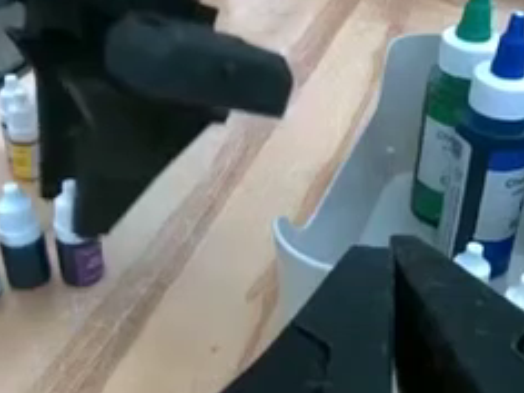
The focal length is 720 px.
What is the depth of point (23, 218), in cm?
29.7
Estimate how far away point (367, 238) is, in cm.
34.6
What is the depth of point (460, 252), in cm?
29.5
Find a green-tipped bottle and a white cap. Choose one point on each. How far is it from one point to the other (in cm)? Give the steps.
Green-tipped bottle: pixel (465, 45), depth ≈ 30.7 cm
White cap: pixel (16, 223), depth ≈ 29.6 cm
Offset in the image plane ≈ 20.1 cm
Depth offset = 30.7 - 29.6 = 1.1 cm
Straight-line distance = √(offset in the image plane² + depth offset²) = √(20.1² + 1.1²) = 20.1 cm
